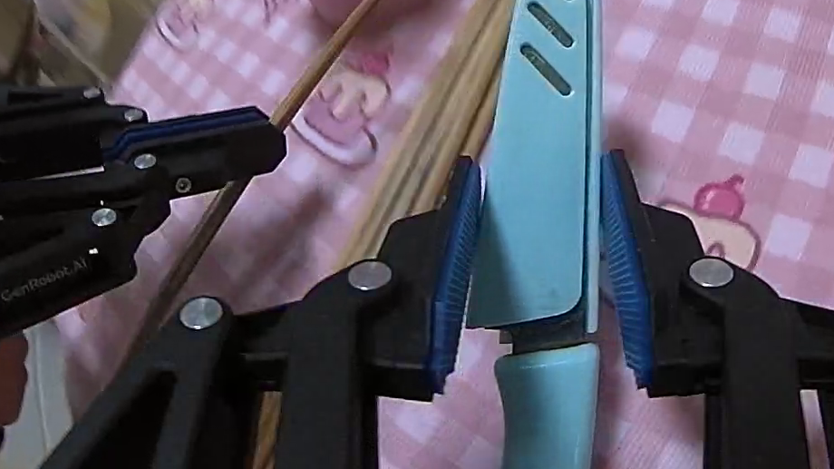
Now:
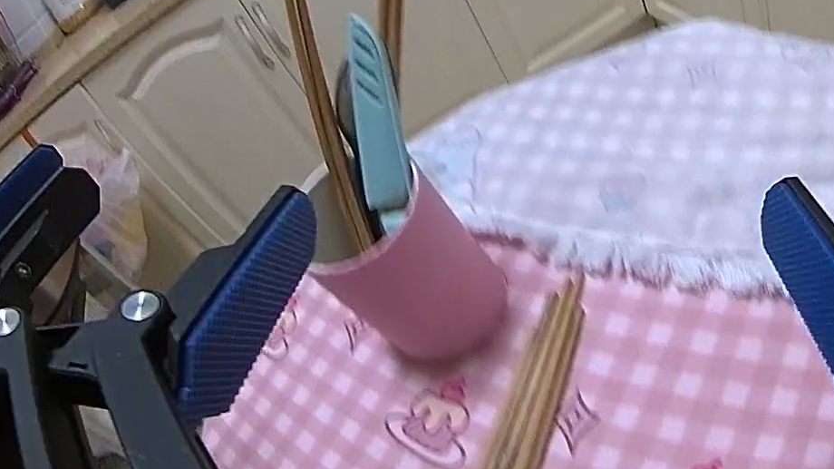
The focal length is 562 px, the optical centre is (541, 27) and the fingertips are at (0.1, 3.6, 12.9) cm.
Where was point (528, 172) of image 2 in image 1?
out of view
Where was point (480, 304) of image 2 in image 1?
out of view
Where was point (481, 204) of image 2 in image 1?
out of view
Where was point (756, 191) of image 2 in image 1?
out of view
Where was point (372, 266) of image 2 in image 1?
out of view
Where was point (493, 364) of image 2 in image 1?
[432, 28]
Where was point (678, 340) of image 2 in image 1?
[686, 4]
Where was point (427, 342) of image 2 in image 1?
out of view
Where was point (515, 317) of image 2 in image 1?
out of view
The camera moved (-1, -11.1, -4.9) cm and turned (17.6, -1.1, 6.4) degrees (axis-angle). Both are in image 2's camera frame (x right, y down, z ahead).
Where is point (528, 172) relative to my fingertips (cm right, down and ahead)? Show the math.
Same point in image 1: out of view, so can't triangulate
Depth by eye ≈ 37.4 cm
Right of the camera ≈ -0.8 cm
Down from the camera ≈ 9.9 cm
From the fingertips = (right, down, depth) - fingertips = (-0.8, 9.9, 37.4) - (0.1, 3.6, 12.9) = (-0.9, 6.3, 24.5) cm
Between the fingers? no
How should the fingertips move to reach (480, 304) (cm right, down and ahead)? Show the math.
Same point in image 1: out of view, so can't triangulate
Depth by eye ≈ 27.7 cm
Right of the camera ≈ -3.3 cm
Down from the camera ≈ 15.0 cm
From the fingertips = (right, down, depth) - fingertips = (-3.3, 15.0, 27.7) - (0.1, 3.6, 12.9) = (-3.4, 11.4, 14.8) cm
Between the fingers? no
